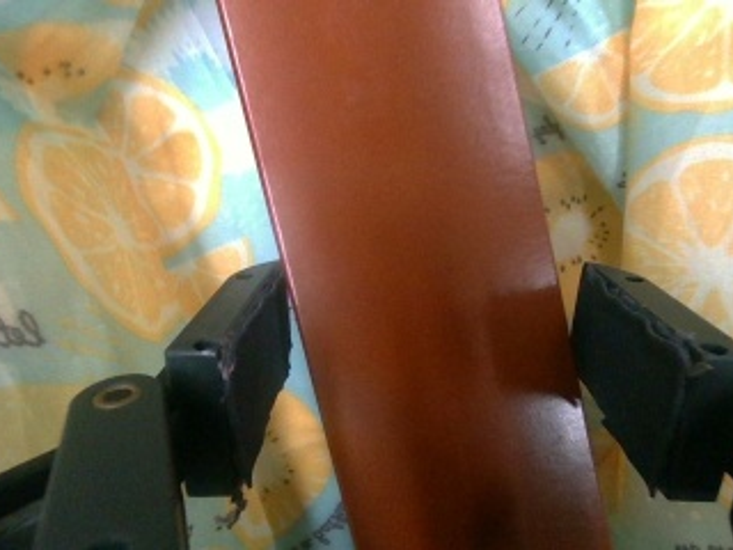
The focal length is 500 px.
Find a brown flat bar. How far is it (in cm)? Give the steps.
Position in the image: (413, 264)
Edge pixels: (293, 301), (549, 245)
Span in the image = √((549 − 293)² + (301 − 245)²) = 262 px
Physical span ≈ 4.6 cm
Depth = focal length × physical span ÷ span in the image = 500 × 4.6 ÷ 262 = 8.8 cm
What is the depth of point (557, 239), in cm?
14.9
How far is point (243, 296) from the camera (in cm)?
8.5
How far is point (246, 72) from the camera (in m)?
0.08
